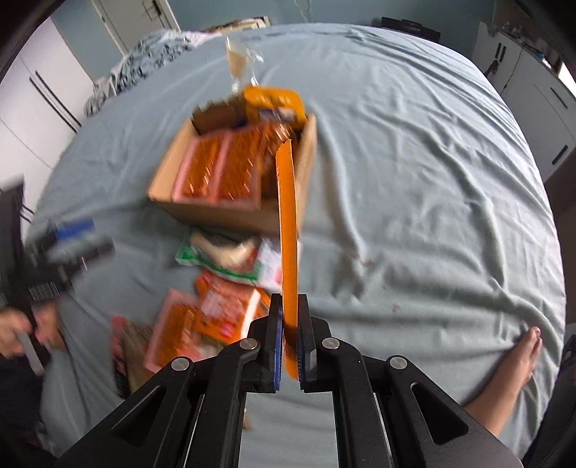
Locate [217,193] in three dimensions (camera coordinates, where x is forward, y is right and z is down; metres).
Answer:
(0.217, -0.076, -0.048)

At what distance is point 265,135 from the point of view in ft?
0.739

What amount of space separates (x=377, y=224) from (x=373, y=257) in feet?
0.127

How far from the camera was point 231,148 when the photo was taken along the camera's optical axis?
236 millimetres

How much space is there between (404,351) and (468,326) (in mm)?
82

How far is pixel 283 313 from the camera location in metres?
0.099

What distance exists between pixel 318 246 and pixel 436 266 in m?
0.131

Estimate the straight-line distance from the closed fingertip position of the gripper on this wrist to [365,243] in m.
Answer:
0.127

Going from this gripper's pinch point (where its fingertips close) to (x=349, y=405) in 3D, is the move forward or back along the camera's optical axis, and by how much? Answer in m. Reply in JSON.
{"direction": "back", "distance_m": 0.082}

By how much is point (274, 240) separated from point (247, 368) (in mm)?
175

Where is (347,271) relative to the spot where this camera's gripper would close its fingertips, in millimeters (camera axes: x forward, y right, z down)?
(90, 53, -6)

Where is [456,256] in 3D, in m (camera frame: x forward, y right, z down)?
(0.206, 0.184, 0.016)

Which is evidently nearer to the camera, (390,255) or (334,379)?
(334,379)

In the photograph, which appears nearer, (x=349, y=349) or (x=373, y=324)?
(x=349, y=349)

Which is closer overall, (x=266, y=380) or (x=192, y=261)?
(x=266, y=380)

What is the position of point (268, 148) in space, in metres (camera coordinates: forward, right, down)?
(0.222, -0.025, -0.097)

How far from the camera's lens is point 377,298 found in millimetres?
205

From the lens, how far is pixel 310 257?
0.756 ft

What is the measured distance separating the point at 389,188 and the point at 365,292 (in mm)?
127

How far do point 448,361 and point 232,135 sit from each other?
0.349 metres

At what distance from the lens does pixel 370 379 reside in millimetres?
62

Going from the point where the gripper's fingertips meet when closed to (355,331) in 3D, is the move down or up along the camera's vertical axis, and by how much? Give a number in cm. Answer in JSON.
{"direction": "down", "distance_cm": 4.8}

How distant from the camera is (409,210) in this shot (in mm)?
234

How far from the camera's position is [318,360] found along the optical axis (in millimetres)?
72

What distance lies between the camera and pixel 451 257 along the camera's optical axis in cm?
20.6
